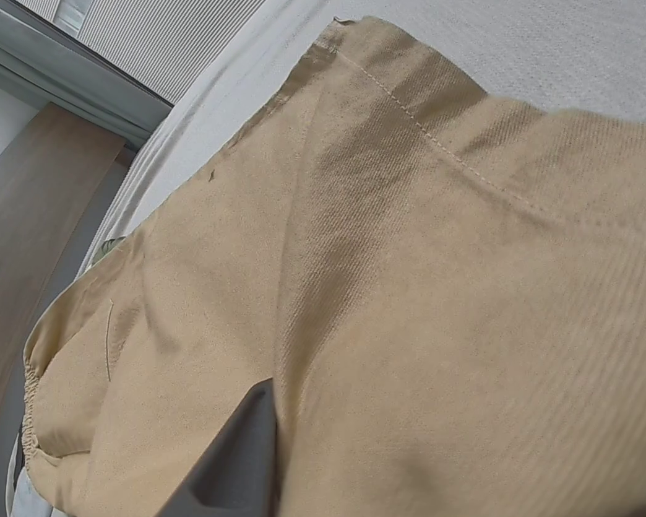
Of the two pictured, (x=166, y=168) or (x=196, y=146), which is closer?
(x=196, y=146)

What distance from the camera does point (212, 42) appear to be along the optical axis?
0.949 m

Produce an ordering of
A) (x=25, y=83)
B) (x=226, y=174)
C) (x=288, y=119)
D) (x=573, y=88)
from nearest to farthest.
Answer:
(x=573, y=88) → (x=288, y=119) → (x=226, y=174) → (x=25, y=83)

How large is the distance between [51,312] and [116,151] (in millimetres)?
1142

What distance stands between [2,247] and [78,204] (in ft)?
1.034

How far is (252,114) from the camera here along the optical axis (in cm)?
25.4

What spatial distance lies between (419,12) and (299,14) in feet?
0.753

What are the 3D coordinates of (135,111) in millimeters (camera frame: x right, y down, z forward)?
(-735, -570, 1051)

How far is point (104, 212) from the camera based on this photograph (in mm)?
1051

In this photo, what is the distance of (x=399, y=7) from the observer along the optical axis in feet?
0.501

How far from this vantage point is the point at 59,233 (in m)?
0.862

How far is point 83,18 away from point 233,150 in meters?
1.255

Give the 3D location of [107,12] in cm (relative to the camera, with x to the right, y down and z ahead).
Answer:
(-77.5, -88.6, 80.3)

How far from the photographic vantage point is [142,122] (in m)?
1.092

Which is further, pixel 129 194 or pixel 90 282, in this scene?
pixel 129 194

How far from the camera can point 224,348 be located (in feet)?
0.493

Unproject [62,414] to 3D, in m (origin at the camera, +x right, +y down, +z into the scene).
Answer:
(-0.221, 0.144, 0.215)

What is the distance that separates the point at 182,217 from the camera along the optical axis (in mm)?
249

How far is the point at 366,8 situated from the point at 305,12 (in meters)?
0.140

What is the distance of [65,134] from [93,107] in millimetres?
158

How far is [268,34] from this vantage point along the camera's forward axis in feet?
1.183

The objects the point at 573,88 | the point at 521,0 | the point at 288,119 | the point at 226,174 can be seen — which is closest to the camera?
the point at 573,88

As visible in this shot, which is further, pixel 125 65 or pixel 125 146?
pixel 125 146
